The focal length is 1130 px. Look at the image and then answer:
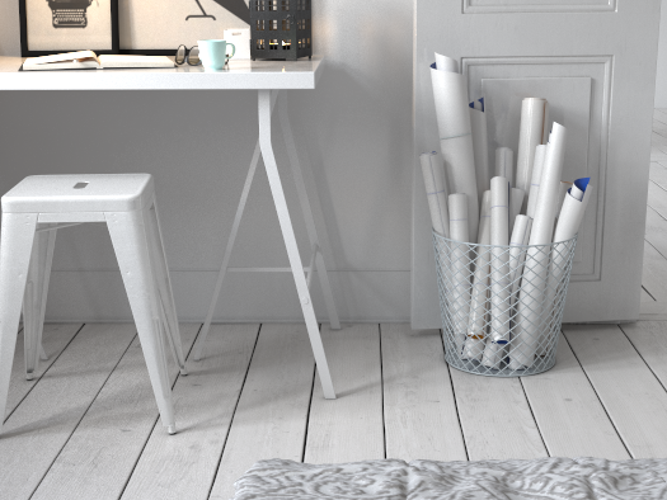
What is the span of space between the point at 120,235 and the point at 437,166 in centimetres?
88

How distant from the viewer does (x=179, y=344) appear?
285cm

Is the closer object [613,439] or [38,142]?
[613,439]

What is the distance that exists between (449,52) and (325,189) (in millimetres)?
533

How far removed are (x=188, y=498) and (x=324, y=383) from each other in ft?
1.96

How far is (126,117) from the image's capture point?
3199 mm

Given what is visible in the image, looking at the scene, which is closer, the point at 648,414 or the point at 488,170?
the point at 648,414

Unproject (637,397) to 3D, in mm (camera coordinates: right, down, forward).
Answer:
(730, 356, 2687)

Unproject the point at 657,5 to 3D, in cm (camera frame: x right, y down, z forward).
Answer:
(87, -65, 304)

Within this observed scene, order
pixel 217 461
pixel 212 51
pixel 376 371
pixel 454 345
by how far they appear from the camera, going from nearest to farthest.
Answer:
pixel 217 461 < pixel 212 51 < pixel 376 371 < pixel 454 345

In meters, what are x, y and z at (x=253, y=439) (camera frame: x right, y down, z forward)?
(-0.18, 0.42, 2.45)

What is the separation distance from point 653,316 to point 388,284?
0.80m

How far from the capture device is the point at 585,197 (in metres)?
2.80

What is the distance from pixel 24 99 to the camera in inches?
126

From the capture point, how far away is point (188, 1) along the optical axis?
3.05m

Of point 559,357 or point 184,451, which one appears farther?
point 559,357

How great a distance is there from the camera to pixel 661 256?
4.08 metres

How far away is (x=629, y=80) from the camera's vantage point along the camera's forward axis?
10.1 feet

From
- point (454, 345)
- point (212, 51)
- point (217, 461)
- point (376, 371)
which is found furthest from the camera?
point (454, 345)

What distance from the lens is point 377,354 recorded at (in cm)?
302

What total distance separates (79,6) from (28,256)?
0.89m

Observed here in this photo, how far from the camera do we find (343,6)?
3.11 meters

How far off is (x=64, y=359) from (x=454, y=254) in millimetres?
1076
